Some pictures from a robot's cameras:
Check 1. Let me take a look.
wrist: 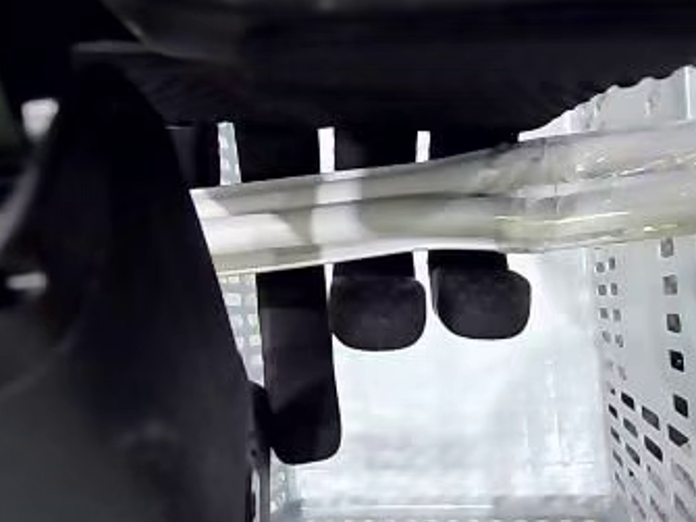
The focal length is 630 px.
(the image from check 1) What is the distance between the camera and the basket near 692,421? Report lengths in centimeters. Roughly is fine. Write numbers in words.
Nineteen centimetres
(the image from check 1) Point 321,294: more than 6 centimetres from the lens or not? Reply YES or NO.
YES
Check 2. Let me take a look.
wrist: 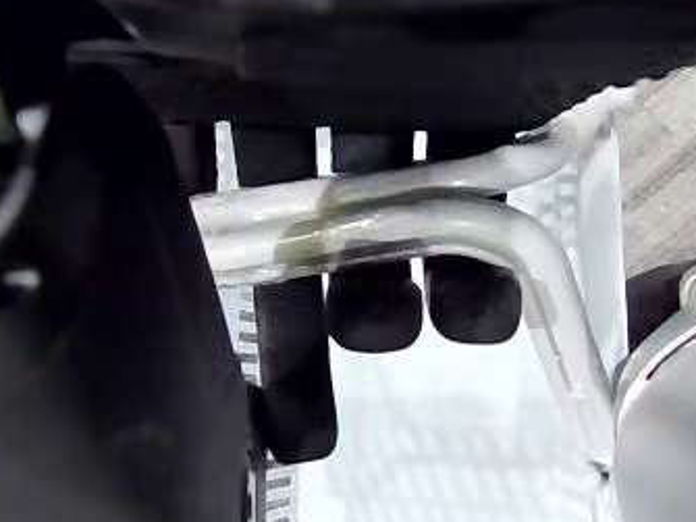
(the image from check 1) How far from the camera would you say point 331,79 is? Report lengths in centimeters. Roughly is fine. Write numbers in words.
Six centimetres
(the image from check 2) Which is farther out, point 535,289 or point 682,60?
Point 535,289
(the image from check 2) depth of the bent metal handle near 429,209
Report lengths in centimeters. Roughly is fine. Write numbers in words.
Eight centimetres
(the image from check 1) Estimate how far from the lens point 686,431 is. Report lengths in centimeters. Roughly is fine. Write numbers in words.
Twenty centimetres
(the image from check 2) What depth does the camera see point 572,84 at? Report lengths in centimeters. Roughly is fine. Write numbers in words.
Six centimetres
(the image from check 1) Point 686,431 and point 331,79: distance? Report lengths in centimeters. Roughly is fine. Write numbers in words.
Nineteen centimetres
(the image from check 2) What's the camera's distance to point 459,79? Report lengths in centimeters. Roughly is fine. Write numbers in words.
Six centimetres
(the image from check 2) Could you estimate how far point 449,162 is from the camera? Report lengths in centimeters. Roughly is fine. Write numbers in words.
Nine centimetres
